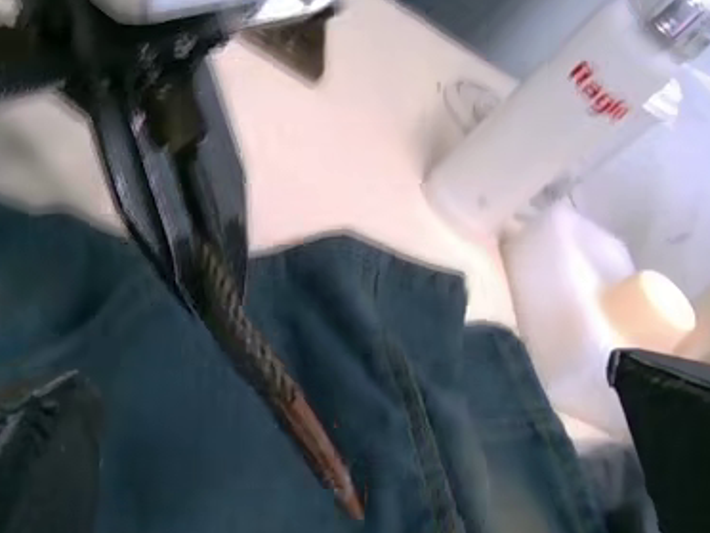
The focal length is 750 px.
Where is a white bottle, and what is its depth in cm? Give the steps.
Pixel: (563, 117)
Opposite edges: (551, 58), (625, 135)
Size in the image = √((625 − 551)² + (135 − 58)²) = 107 px
True size ≈ 6.6 cm
Depth = focal length × true size ÷ size in the image = 750 × 6.6 ÷ 107 = 46.3 cm
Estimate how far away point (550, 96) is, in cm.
46.0
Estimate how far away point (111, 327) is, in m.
0.281
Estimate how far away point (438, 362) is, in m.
0.387
